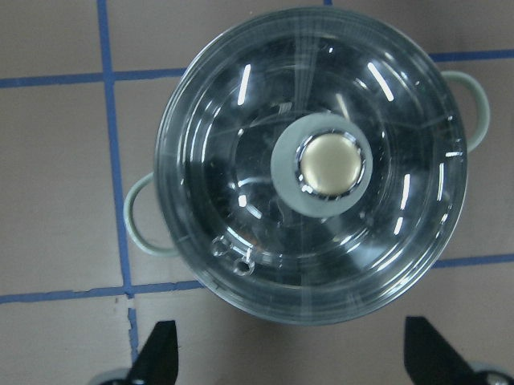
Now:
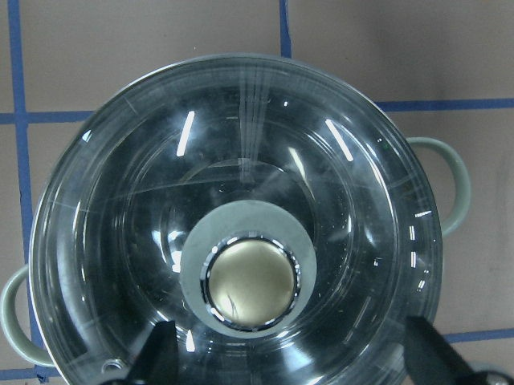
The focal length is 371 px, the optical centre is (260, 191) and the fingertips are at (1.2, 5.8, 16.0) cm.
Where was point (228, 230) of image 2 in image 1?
[309, 130]
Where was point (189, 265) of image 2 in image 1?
[280, 161]
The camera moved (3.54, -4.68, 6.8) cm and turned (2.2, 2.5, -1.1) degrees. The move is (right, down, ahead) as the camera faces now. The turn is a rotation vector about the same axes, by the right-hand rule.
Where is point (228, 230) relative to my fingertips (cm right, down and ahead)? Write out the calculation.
In image 1: (309, 130)
Lens distortion: small
Corrected for the turn = (309, 130) rotated by (-2.2, -2.5, 1.1) degrees = (293, 146)
Parallax in y = 146 − 230 = -84 px
Pixels from centre = 146 − 191 = -45 px
Depth = (focal length × move down − pixels from centre × move ahead) ÷ parallax = (371 × (-4.68) − (-45) × 6.8) ÷ (-84) = (-1736.28 − (-306)) ÷ (-84) = -1430.28 ÷ (-84) = 17.0 cm
Right of the camera = (x − centre x) × depth ÷ focal length = (228 − 260) × 17.0 ÷ 371 = -1.5 cm
Down from the camera = (y − centre y) × depth ÷ focal length = (230 − 191) × 17.0 ÷ 371 = 1.8 cm
From the fingertips = (right, down, depth) − fingertips = (-1.5, 1.8, 17.0) − (1.2, 5.8, 16.0) = (-2.7, -4.0, 1.0) cm
Is that point where the fingertips would close? no
